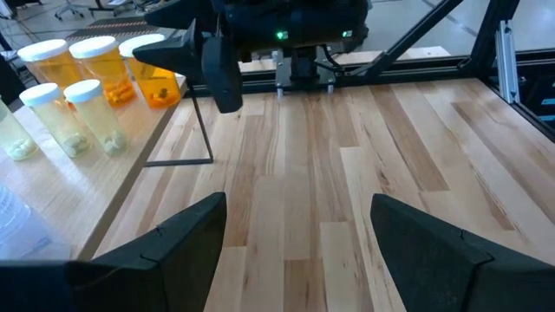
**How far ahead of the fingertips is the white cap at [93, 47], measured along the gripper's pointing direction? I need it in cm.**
20.5 cm

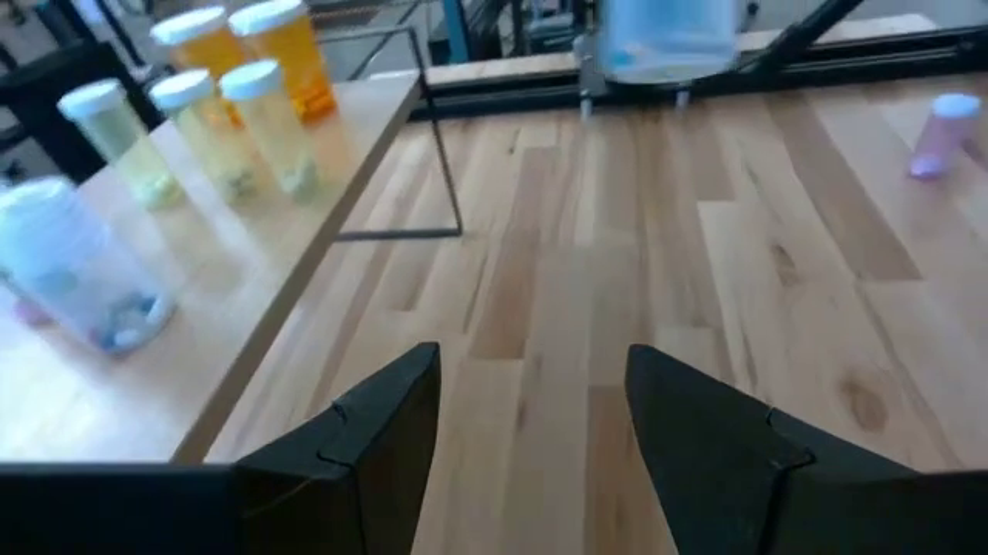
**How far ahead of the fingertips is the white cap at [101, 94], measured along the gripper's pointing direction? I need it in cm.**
16.1 cm

